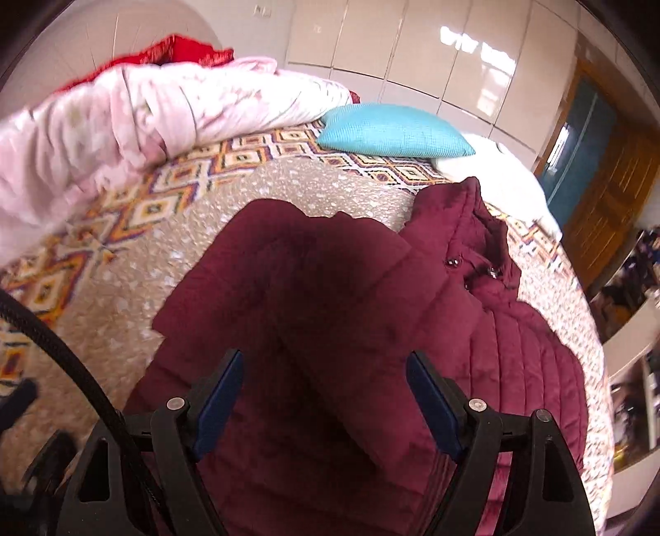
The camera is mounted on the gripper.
Q1. Tell me which of the point at <335, 340> and the point at <197, 411> sits nearer to the lens. Reply in plain English.
A1. Looks like the point at <197, 411>.

Q2. Camera distance of the point at <346, 292>? Reply in plain English.
A2. 221 mm from the camera.

Q3. Camera-to-jacket at pixel <330, 330> range? Reply in plain English.
A3. 202 mm from the camera.

Q4. Are the camera and the point at <451, 193> separated by more than 170 mm? (Y/N)
A4. Y

Q5. Let me know the depth of the point at <243, 250>. Reply in plain English.
A5. Approximately 255 mm.

Q6. Okay, the point at <517, 442> versus the point at <210, 89>: which one's closer to the camera? Reply in plain English.
A6. It looks like the point at <517, 442> is nearer.

